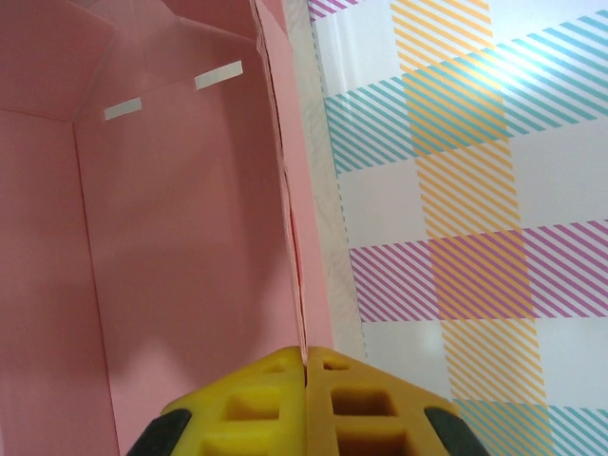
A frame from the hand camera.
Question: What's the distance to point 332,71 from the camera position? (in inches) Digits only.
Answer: 16.2

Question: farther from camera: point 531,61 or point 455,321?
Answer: point 455,321

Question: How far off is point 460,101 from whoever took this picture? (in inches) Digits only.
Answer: 14.2

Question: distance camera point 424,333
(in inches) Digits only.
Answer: 15.9

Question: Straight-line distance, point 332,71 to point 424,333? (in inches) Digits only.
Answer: 12.0

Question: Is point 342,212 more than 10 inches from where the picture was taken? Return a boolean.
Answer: true

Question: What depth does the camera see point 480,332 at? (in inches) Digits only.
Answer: 14.9

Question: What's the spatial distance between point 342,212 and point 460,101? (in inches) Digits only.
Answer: 6.5

